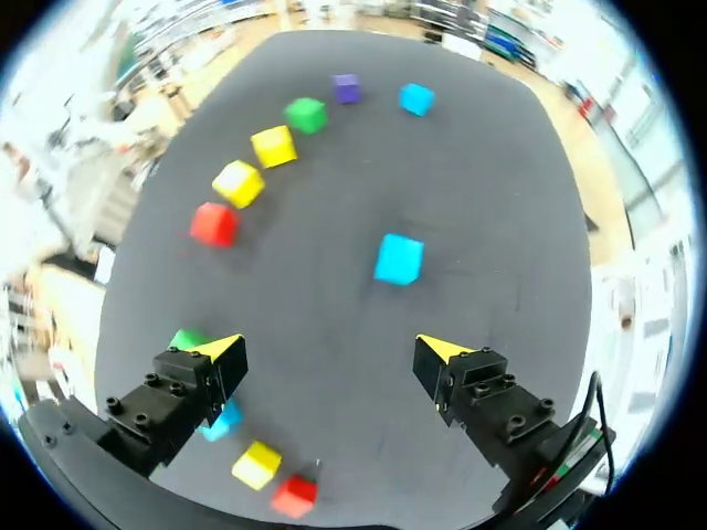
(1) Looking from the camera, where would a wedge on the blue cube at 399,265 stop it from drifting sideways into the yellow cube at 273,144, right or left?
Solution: left
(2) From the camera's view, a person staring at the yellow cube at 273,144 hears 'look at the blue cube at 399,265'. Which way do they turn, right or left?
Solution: right
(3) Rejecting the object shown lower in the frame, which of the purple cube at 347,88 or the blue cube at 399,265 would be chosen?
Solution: the purple cube
